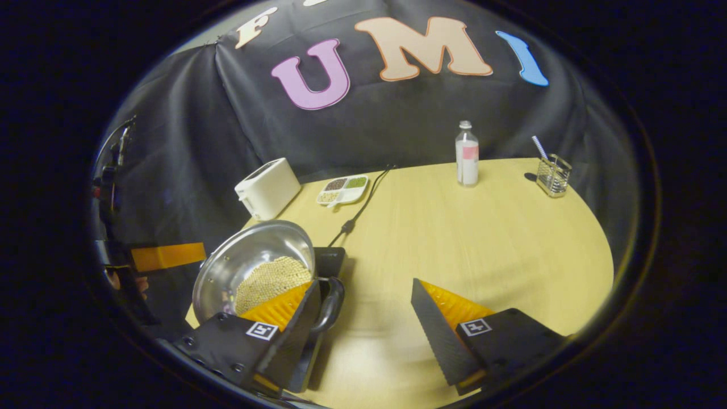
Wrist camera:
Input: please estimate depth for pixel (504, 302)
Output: 7.2 inches
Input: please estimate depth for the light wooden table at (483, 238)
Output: 11.9 inches
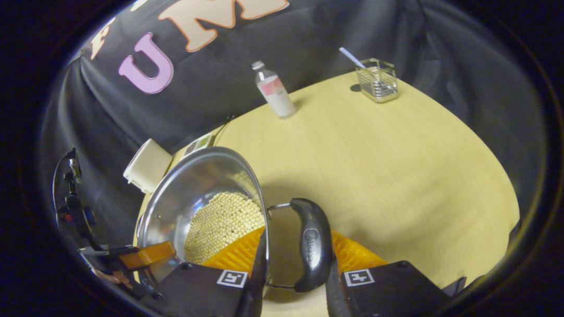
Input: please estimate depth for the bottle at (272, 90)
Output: 16.4 inches
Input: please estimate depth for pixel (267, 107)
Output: 23.6 inches
